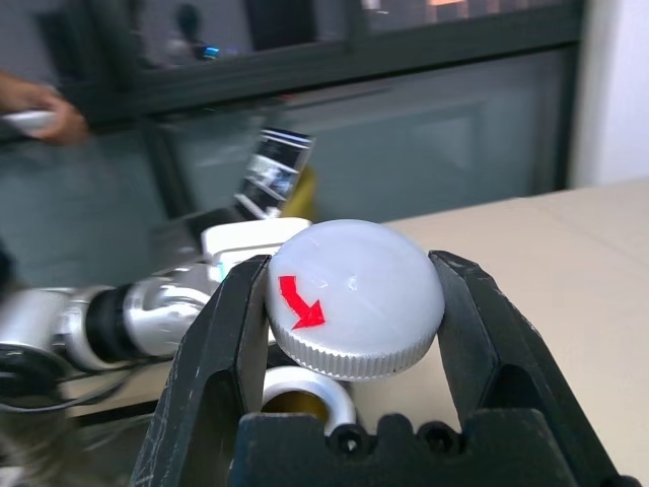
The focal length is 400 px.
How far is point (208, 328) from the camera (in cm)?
8.8
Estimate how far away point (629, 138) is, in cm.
140.4
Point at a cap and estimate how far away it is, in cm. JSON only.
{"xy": [355, 296], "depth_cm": 10.4}
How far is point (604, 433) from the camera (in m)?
0.31
